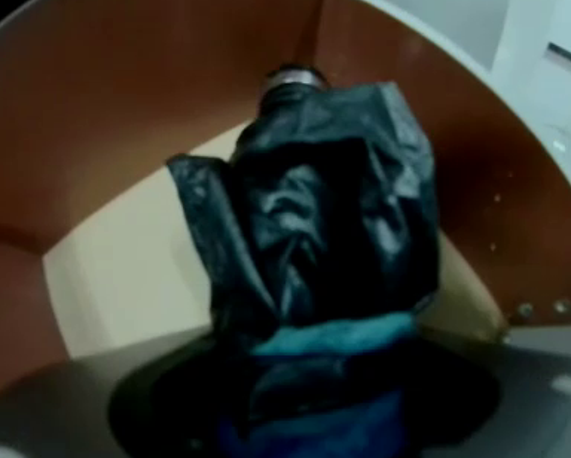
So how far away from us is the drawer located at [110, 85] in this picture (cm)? I'd estimate 8.6cm.
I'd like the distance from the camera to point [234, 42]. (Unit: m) It's about 0.106m away.
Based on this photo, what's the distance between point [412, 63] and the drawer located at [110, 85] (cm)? Just about 16.0cm.
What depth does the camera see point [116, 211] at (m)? I'd estimate 0.141m.
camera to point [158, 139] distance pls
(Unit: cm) The camera is 13.2cm from point [158, 139].
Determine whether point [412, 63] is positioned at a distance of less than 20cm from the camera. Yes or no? yes
